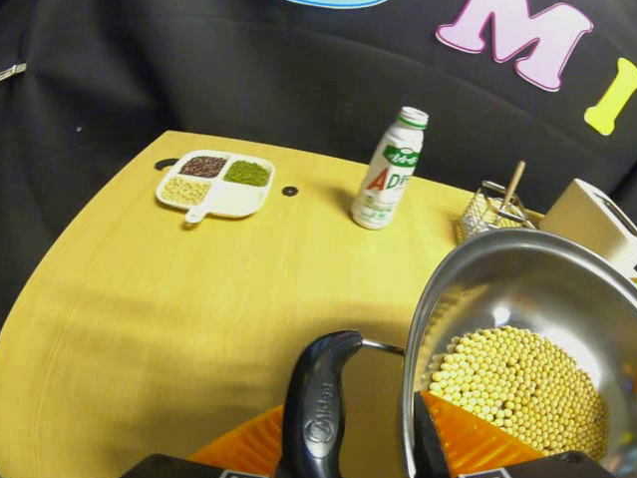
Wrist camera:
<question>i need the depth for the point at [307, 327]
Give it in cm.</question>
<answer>31.9 centimeters</answer>
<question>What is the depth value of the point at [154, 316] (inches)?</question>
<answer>11.2 inches</answer>
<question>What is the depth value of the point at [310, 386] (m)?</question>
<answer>0.091 meters</answer>
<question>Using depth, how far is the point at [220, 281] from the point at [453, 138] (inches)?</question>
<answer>24.3 inches</answer>
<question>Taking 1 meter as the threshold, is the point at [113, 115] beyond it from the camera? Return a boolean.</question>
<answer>False</answer>
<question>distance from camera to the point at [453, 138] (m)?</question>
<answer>0.662 meters</answer>
